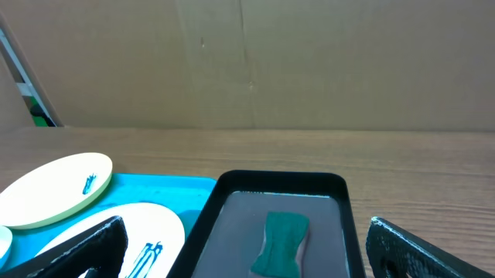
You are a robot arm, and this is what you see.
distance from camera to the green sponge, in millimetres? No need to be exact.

257 millimetres.

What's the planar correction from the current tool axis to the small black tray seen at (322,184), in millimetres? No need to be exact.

113 millimetres right / 148 millimetres down.

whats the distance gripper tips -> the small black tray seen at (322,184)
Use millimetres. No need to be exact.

304 millimetres.

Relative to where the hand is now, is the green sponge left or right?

Right.

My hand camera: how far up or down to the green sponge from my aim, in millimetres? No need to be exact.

153 millimetres down.

